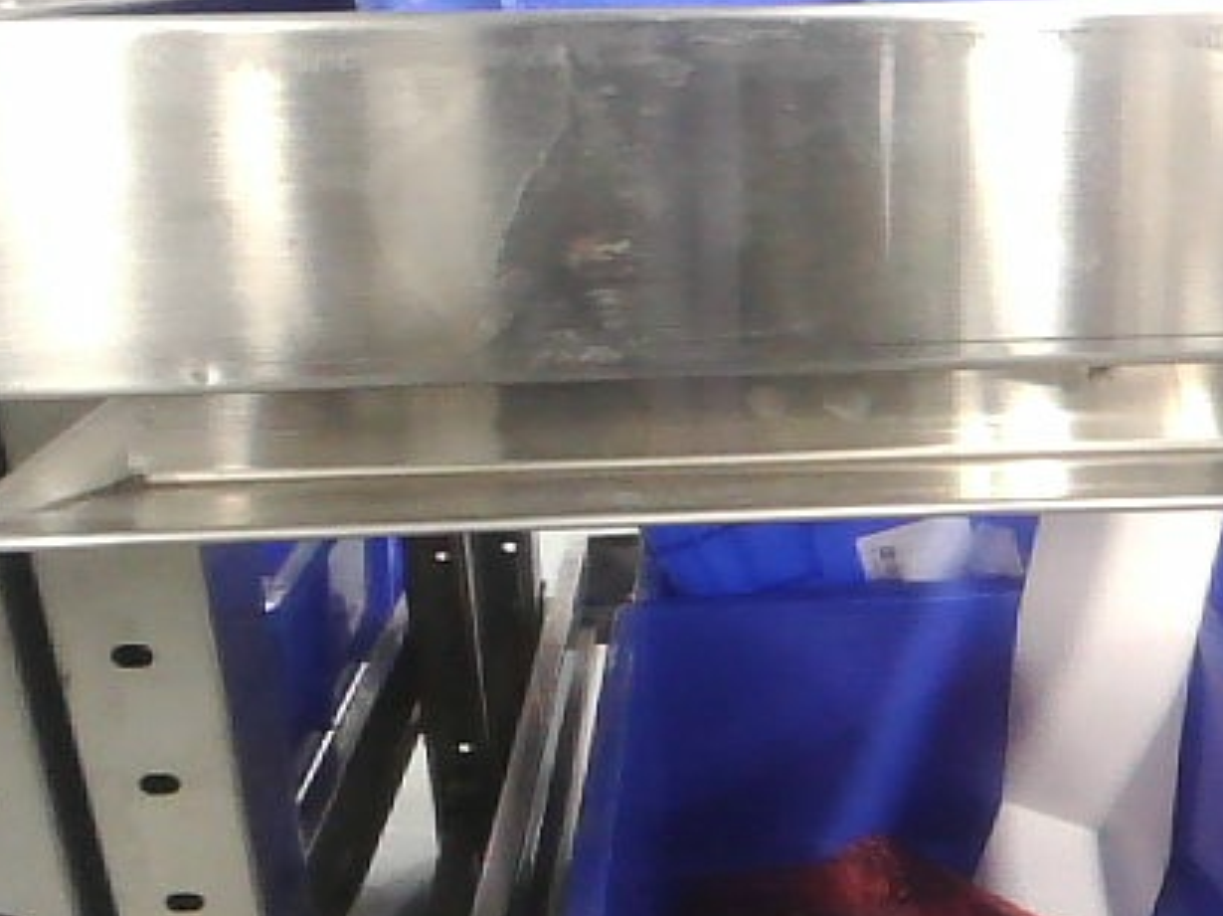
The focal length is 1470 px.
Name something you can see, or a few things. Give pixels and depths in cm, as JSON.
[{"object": "blue bin with red bag", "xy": [723, 726], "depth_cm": 90.7}, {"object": "perforated steel shelf post", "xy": [70, 762], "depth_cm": 46.0}]
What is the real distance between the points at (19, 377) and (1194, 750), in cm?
72.5
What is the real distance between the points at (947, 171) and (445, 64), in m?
0.093
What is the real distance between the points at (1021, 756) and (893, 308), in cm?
68.7
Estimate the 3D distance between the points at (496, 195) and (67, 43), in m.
0.079
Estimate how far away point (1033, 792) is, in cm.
90.7
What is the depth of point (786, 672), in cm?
89.9
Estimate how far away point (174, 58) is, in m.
0.262
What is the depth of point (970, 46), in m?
0.267
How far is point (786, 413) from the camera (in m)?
0.315
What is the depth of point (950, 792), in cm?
92.4
